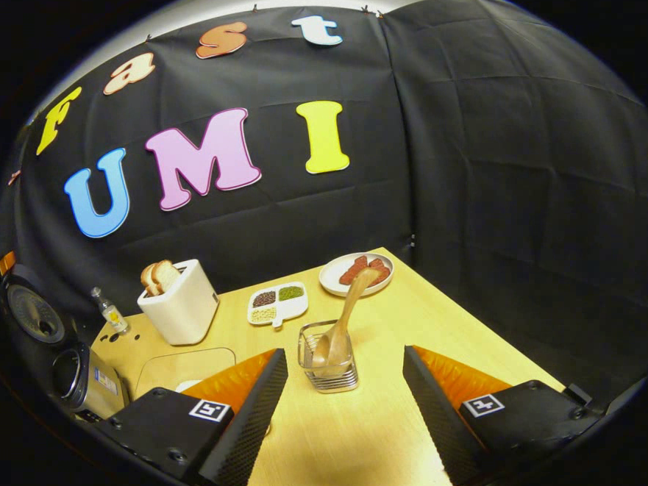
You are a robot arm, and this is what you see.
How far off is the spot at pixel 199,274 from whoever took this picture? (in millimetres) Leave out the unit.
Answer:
574
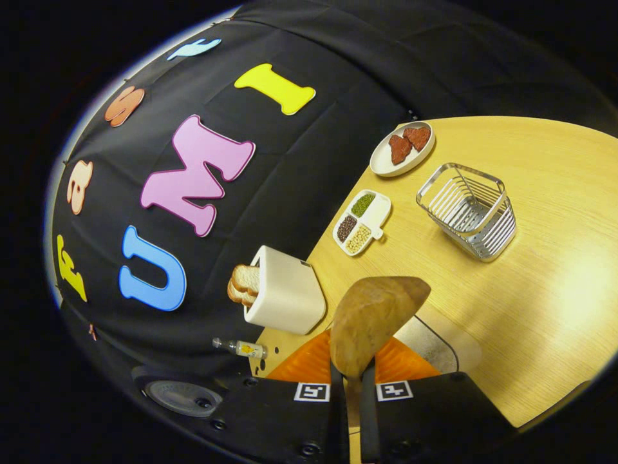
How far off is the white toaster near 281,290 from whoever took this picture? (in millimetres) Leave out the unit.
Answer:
387
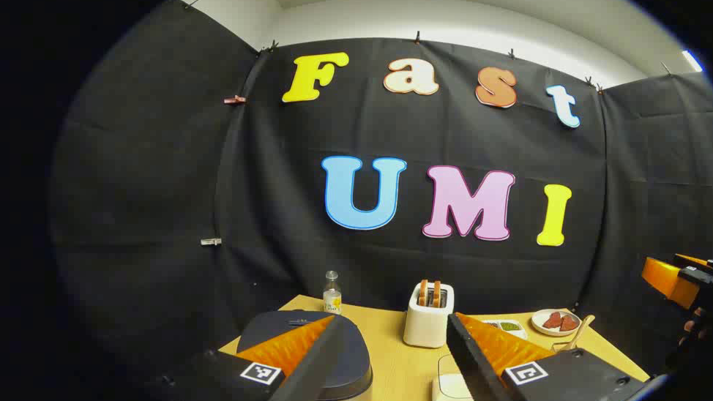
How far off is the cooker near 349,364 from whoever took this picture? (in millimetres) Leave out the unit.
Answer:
300
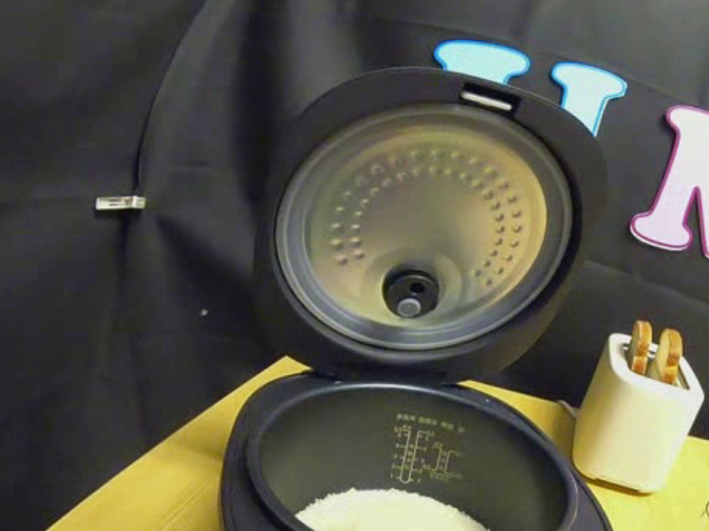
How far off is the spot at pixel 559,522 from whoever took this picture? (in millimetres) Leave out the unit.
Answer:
216
